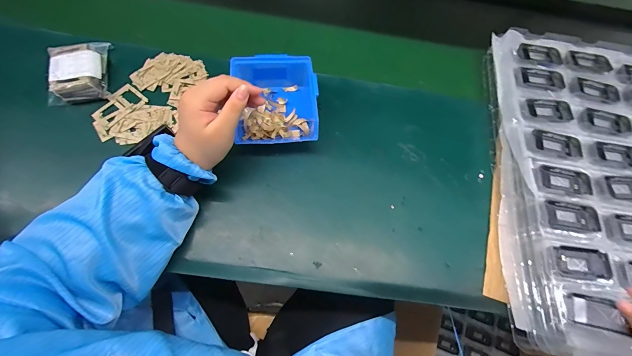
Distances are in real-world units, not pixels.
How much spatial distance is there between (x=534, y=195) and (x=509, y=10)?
0.874 meters

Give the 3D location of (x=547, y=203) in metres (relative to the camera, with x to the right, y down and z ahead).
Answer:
(0.315, 0.034, 0.399)

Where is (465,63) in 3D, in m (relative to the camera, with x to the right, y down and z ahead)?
(0.332, -0.254, 0.651)

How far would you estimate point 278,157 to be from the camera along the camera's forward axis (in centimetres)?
44.7

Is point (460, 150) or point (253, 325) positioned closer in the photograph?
point (460, 150)

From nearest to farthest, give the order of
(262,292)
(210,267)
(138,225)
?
1. (138,225)
2. (210,267)
3. (262,292)

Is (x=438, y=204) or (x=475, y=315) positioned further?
(x=475, y=315)

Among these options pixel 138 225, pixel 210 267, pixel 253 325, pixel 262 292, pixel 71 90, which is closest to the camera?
pixel 138 225

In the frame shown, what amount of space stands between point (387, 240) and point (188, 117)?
306mm

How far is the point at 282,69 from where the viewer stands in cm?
45.9

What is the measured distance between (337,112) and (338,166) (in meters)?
0.094

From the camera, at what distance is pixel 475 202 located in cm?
45.6

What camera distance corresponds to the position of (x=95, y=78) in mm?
458

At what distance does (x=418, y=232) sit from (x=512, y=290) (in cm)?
13.7

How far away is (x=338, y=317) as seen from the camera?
53.8 cm

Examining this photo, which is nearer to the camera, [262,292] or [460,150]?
[460,150]

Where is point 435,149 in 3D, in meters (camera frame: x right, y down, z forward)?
(0.195, -0.046, 0.479)

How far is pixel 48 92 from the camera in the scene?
1.414ft

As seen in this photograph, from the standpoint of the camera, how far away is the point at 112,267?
335 mm

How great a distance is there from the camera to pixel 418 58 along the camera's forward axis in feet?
2.165

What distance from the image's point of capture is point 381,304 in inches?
22.13

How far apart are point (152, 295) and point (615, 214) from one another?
71.0 centimetres

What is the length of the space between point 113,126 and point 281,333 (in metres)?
0.436
